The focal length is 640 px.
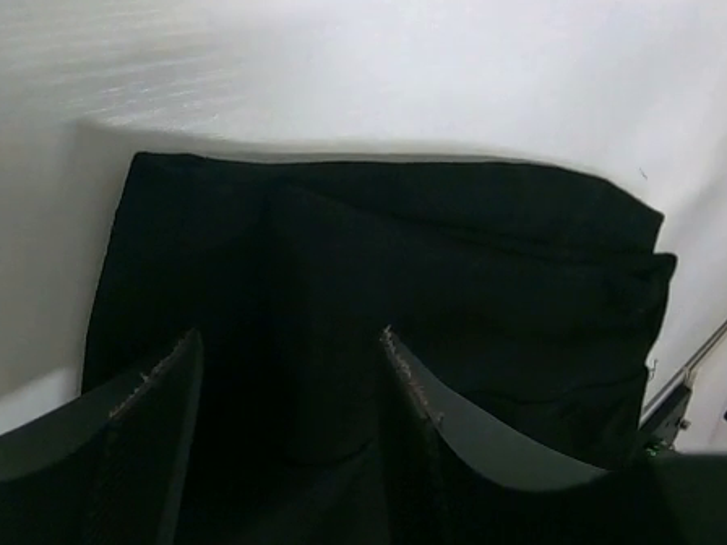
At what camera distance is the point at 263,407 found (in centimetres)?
17.7

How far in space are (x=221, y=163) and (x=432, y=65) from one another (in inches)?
3.15

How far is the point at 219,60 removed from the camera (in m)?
0.139

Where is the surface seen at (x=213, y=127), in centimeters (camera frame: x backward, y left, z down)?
(-14.4, 3.5, -3.3)

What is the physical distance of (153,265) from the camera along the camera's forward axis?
0.456 ft

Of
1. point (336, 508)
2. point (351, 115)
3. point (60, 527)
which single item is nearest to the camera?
point (60, 527)

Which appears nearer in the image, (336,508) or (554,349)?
(336,508)

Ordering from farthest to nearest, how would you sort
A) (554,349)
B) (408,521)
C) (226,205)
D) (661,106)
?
(661,106) → (554,349) → (226,205) → (408,521)

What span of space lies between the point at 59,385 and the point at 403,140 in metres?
0.118

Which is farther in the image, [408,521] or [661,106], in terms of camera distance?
[661,106]

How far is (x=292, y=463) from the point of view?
189 mm

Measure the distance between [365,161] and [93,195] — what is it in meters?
0.082

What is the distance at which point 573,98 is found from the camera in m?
0.263

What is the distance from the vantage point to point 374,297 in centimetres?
19.3

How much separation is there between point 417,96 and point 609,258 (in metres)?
0.165

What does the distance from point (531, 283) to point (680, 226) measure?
0.218 meters

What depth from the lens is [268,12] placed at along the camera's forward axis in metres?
0.143

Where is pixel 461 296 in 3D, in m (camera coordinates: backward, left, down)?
(-0.229, -0.034, 0.008)

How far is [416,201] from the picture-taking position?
0.657 feet

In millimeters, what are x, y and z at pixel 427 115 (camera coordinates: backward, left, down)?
(-199, -19, -48)

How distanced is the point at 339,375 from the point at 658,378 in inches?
16.92

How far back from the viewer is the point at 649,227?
35.1cm

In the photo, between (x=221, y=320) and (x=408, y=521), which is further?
(x=221, y=320)
